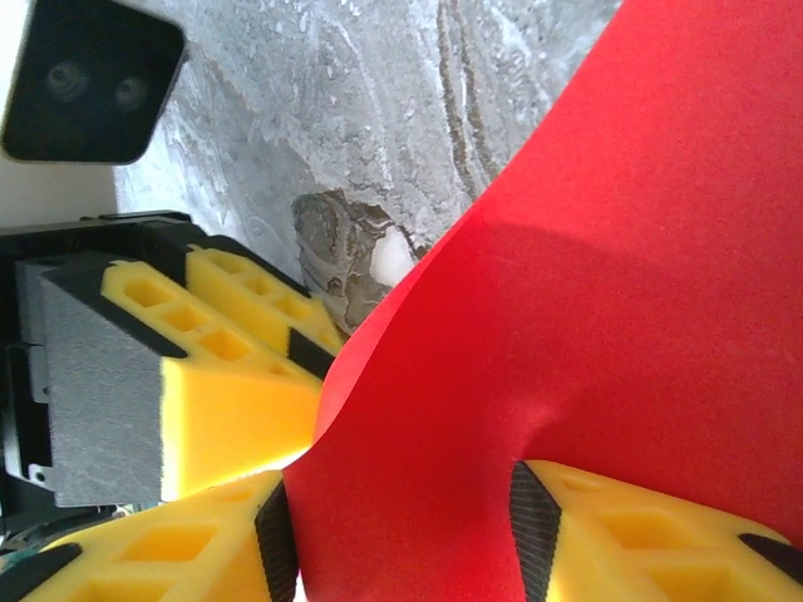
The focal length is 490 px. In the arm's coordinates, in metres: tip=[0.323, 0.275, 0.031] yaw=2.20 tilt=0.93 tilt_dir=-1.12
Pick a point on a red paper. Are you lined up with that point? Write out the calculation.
Red paper: at (604, 322)
Spot straight below the gripper: (408, 487)
Gap right in the image ≈ 0.024 m
Gap up in the image ≈ 0.035 m
Image right, in the arm's axes = (cos(yaw), sin(yaw)) = (cos(2.20), sin(2.20)) = (-0.589, 0.808)
Image up, in the arm's axes = (-sin(yaw), cos(yaw)) = (-0.808, -0.589)
Move = gap right · image right + gap up · image up = 0.024 · (-0.589, 0.808) + 0.035 · (-0.808, -0.589) = (-0.042, -0.001) m
New position = tip + move = (0.323, 0.275) + (-0.042, -0.001) = (0.281, 0.274) m
Length of the move = √((-0.042)² + (-0.001)²) = 0.042 m
Lined up (within 0.02 m)? 0.042 ≥ 0.02, so no
